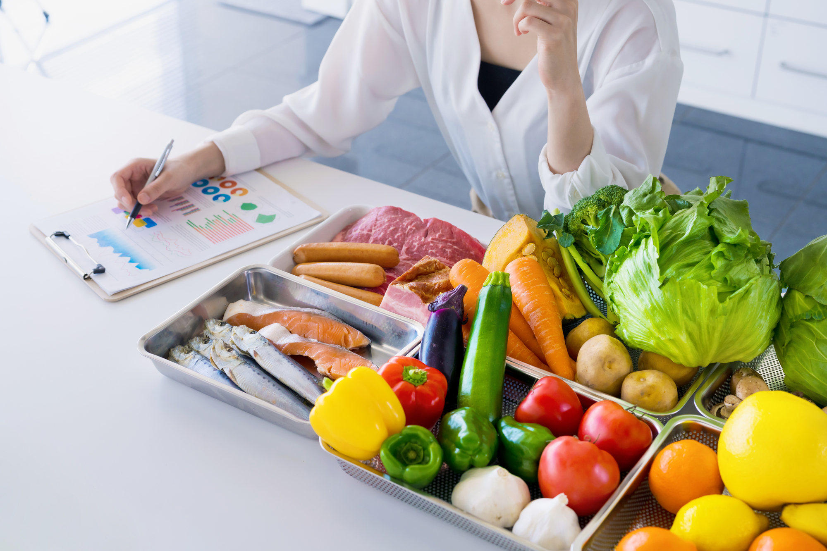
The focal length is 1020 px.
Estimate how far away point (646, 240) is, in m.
0.88
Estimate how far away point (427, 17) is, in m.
1.27
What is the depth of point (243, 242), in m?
1.14
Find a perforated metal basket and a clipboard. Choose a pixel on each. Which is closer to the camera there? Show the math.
Perforated metal basket: at (639, 494), depth ≈ 81.1 cm
Clipboard: at (185, 270), depth ≈ 109.6 cm
Compare the depths: 81.1 < 109.6
Closer to the camera: perforated metal basket
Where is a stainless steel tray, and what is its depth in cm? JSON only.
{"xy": [274, 294], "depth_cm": 106.4}
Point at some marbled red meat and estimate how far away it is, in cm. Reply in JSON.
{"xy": [411, 238], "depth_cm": 111.3}
